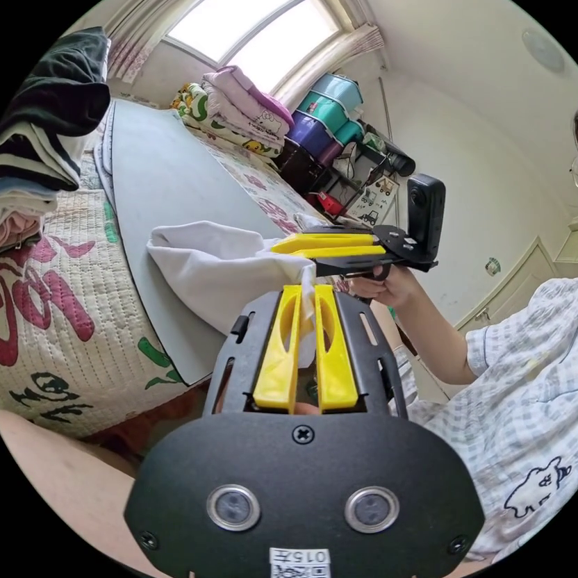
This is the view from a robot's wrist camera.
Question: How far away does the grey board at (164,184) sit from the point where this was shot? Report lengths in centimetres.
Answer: 57.0

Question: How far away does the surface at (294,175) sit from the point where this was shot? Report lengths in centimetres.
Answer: 321.6

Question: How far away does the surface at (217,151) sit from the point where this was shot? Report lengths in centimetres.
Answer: 143.5

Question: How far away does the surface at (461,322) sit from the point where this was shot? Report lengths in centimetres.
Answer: 289.8

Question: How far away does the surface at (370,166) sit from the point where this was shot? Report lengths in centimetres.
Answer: 324.4

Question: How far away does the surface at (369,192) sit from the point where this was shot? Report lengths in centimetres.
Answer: 333.7

